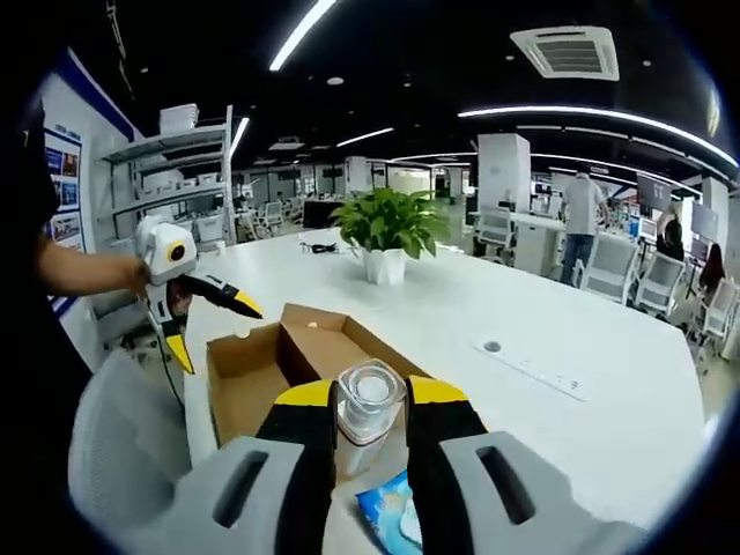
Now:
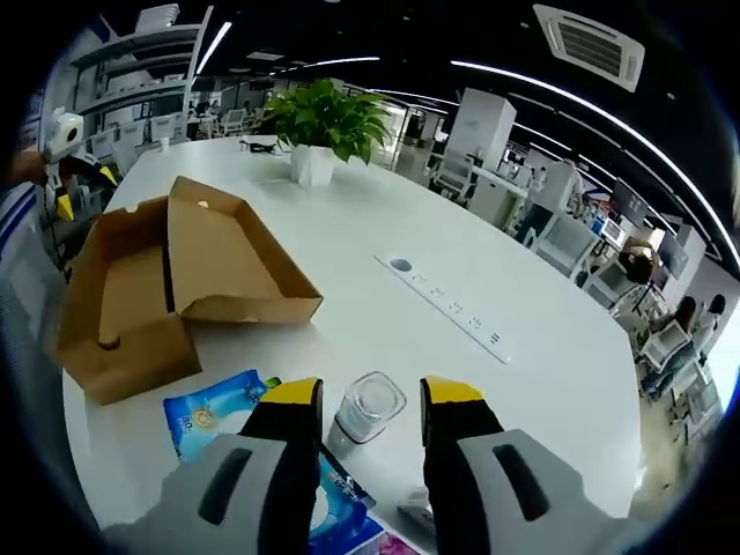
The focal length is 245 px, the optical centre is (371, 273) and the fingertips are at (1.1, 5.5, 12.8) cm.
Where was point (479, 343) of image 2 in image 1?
[565, 393]
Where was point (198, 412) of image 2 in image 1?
[389, 497]
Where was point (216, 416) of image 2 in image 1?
[402, 498]
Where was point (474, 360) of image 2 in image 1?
[563, 407]
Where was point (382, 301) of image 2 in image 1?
[488, 382]
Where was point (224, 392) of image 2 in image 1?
[403, 480]
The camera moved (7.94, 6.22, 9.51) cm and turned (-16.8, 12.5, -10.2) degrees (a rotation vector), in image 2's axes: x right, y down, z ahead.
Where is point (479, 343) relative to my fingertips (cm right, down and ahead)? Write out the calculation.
Match in image 1: (565, 393)
Lens distortion: too large to triangulate
Depth by eye ≈ 33.0 cm
Right of the camera ≈ 16.2 cm
Down from the camera ≈ 10.6 cm
From the fingertips = (right, down, depth) - fingertips = (16.2, 10.6, 33.0) - (1.1, 5.5, 12.8) = (15.1, 5.1, 20.2) cm
Would the fingertips close on that exact spot? no
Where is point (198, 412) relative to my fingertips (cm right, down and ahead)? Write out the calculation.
Match in image 1: (389, 497)
Lens distortion: too large to triangulate
Depth by eye ≈ 13.8 cm
Right of the camera ≈ -14.2 cm
Down from the camera ≈ 11.4 cm
From the fingertips = (right, down, depth) - fingertips = (-14.2, 11.4, 13.8) - (1.1, 5.5, 12.8) = (-15.3, 5.9, 1.0) cm
Would the fingertips close on that exact spot? no
